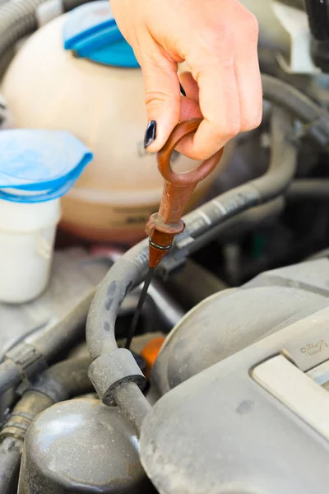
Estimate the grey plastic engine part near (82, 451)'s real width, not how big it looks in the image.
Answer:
2.9 inches
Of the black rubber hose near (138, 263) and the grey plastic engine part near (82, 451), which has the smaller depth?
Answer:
the grey plastic engine part
